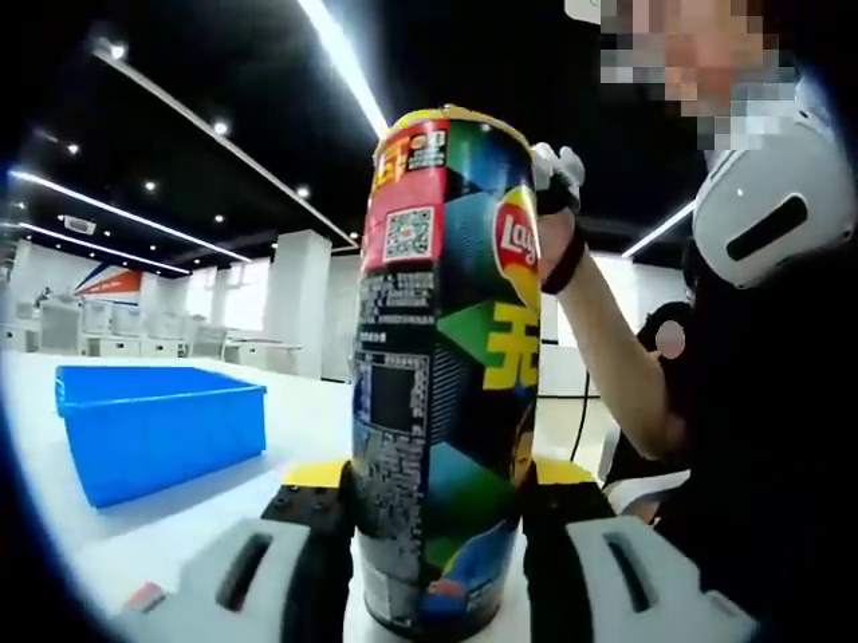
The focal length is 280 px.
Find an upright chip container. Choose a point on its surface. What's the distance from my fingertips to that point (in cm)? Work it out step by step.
Where the fingertips would meet: pixel (434, 434), depth ≈ 12.4 cm
Upright chip container: pixel (440, 362), depth ≈ 6.8 cm
Ahead = object depth − fingertip depth = 6.8 − 12.4 = -5.6 cm
Right of the fingertips ≈ 0.3 cm
Down from the fingertips ≈ -4.2 cm
Total distance = √(ahead² + right² + down²) = √((-5.6)² + 0.3² + (-4.2)²) = 7.0 cm
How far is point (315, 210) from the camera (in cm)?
366.6
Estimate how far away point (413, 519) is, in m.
0.063
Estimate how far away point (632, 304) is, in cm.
437.4
